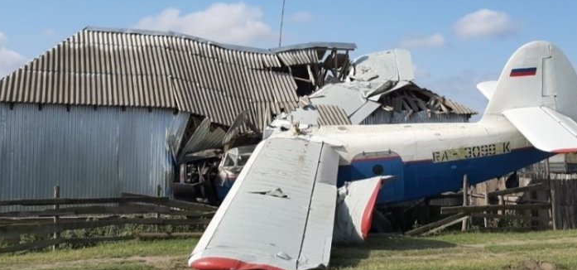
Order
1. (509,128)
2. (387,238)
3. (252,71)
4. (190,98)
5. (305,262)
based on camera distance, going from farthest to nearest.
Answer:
(252,71) → (190,98) → (509,128) → (387,238) → (305,262)

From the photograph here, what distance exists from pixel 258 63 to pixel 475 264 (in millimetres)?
16598

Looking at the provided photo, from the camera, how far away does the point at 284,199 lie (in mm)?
11476

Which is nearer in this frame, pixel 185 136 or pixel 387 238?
pixel 387 238

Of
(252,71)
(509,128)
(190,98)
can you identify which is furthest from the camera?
(252,71)

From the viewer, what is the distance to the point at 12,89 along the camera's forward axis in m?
18.2

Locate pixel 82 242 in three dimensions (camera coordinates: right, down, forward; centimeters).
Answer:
(-431, 224, 1309)

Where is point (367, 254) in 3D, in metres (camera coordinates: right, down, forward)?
(1.45, 2.18, 11.35)

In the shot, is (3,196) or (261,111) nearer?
(3,196)

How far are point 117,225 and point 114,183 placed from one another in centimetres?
506

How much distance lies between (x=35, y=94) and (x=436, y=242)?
12.1m

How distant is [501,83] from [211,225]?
10802mm

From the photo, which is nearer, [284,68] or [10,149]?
[10,149]

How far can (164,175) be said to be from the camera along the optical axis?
1899 centimetres

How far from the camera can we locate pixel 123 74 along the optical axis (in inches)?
803

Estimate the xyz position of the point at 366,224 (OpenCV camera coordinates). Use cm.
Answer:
(151, 173, 1210)

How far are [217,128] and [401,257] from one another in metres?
10.3

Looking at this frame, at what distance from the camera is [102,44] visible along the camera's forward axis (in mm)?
21766

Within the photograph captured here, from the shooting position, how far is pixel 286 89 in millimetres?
23962

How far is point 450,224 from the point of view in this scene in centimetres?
1559

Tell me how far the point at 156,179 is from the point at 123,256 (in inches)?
292

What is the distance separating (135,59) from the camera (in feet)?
70.2

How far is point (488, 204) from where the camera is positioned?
1643cm
